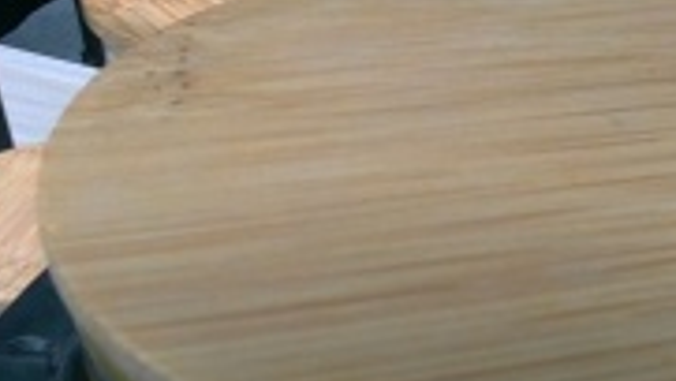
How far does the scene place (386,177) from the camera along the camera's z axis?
6.6 centimetres

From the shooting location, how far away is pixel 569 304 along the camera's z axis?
54 mm

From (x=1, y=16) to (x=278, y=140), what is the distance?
169.3 centimetres

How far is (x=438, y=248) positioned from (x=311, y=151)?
1.6 centimetres

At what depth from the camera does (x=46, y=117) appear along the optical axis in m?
0.457

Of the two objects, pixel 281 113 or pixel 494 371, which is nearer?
pixel 494 371

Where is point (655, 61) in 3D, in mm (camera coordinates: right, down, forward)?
(32, -13, 81)

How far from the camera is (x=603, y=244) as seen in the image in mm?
59

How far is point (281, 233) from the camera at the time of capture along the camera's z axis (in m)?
0.061

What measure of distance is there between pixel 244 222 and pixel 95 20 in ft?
0.289

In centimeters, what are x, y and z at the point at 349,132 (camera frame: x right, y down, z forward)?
(0.1, -0.5, 7.1)

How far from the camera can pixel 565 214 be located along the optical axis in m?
0.062

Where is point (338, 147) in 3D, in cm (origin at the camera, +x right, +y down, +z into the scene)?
(0.0, -0.4, 6.9)

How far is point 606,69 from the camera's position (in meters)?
0.080

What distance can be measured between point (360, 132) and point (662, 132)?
0.027m

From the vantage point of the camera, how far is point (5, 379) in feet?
0.247

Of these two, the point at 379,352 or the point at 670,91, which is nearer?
the point at 379,352

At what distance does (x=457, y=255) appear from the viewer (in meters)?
0.058

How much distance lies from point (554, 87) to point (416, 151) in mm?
18
